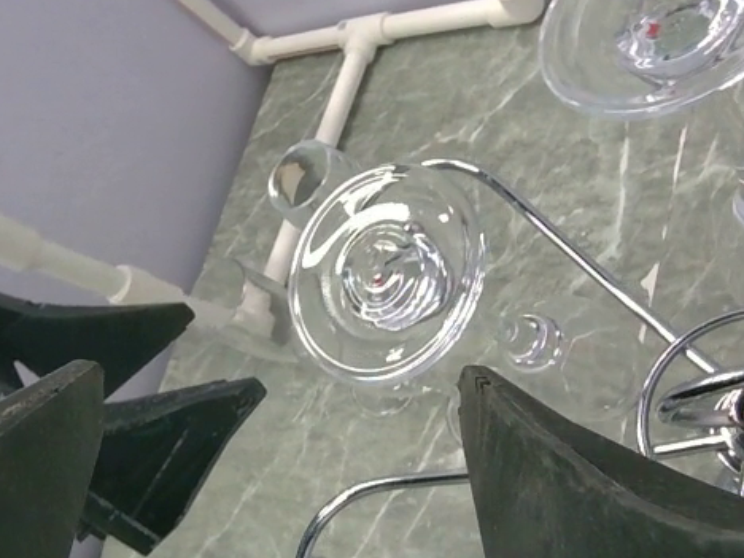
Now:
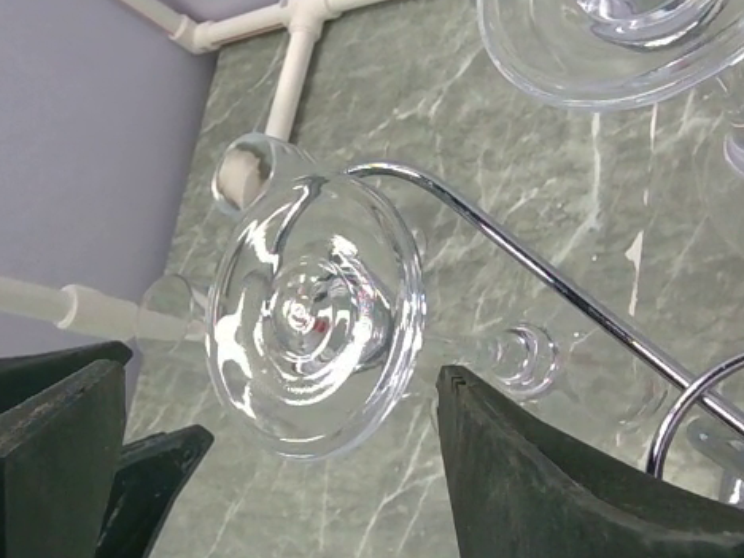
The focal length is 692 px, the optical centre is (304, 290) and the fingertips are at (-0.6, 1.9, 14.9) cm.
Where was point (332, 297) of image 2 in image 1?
[403, 262]
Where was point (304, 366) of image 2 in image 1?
[375, 314]
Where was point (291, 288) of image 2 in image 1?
[368, 251]
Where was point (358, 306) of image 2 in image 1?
[425, 271]
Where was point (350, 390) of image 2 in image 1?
[413, 335]
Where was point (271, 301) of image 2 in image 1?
[349, 260]
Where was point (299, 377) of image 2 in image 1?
[371, 320]
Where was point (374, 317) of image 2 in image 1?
[438, 282]
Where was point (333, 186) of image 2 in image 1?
[413, 172]
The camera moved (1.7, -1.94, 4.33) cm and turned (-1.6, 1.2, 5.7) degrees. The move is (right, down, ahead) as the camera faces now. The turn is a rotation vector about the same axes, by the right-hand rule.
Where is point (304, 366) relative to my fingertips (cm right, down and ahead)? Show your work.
In image 1: (375, 314)
Lens distortion: small
Without the rotation = (375, 314) rotated by (1.6, -1.2, -5.7) degrees = (361, 288)
Disparity in y = 288 - 366 = -78 px
Pixels from centre = 288 - 290 = -2 px
Depth = (focal length × move down - pixels from centre × move ahead) / disparity = (692 × (-1.94) - (-2) × 4.33) / (-78) = (-1342.48 - (-8.66)) / (-78) = -1333.82 / (-78) = 17.1 cm
Right of the camera = (x - centre x) × depth / focal length = (304 - 304) × 17.1 / 692 = 0.0 cm
Down from the camera = (y - centre y) × depth / focal length = (366 - 290) × 17.1 / 692 = 1.9 cm
From the fingertips = (right, down, depth) - fingertips = (0.0, 1.9, 17.1) - (-0.6, 1.9, 14.9) = (0.6, 0.0, 2.2) cm
Between the fingers? maybe
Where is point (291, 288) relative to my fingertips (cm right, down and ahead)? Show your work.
In image 1: (368, 251)
Lens distortion: small
Without the rotation = (368, 251) rotated by (1.6, -1.2, -5.7) degrees = (348, 226)
Disparity in y = 226 - 288 = -62 px
Pixels from centre = 226 - 290 = -64 px
Depth = (focal length × move down - pixels from centre × move ahead) / disparity = (692 × (-1.94) - (-64) × 4.33) / (-62) = (-1342.48 - (-277.12)) / (-62) = -1065.36 / (-62) = 17.2 cm
Right of the camera = (x - centre x) × depth / focal length = (291 - 304) × 17.2 / 692 = -0.3 cm
Down from the camera = (y - centre y) × depth / focal length = (288 - 290) × 17.2 / 692 = 0.0 cm
From the fingertips = (right, down, depth) - fingertips = (-0.3, 0.0, 17.2) - (-0.6, 1.9, 14.9) = (0.3, -1.9, 2.3) cm
Between the fingers? no
